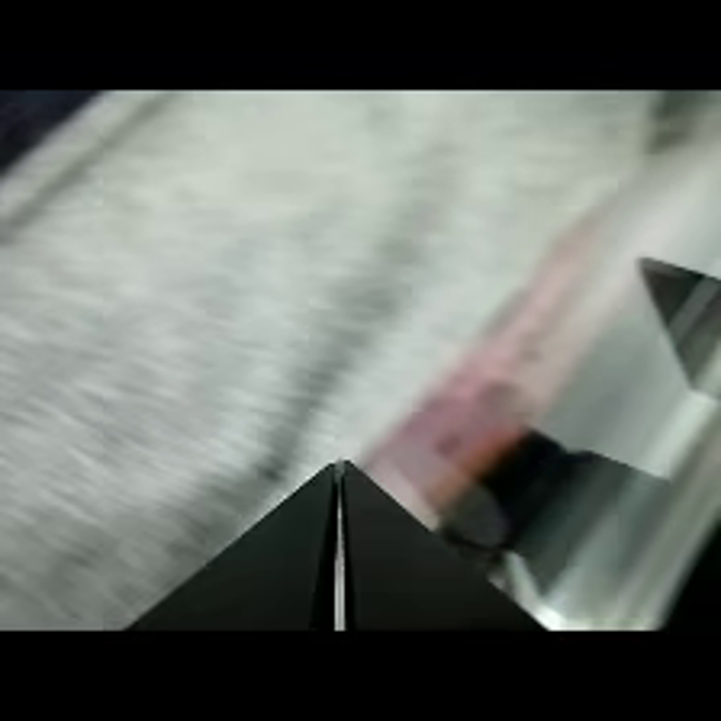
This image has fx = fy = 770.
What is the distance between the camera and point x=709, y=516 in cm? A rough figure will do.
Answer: 47
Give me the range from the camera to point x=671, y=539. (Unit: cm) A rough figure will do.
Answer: 47
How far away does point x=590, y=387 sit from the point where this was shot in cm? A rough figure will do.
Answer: 36
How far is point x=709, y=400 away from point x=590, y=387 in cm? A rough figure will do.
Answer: 13
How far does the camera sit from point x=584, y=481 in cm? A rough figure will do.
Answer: 39
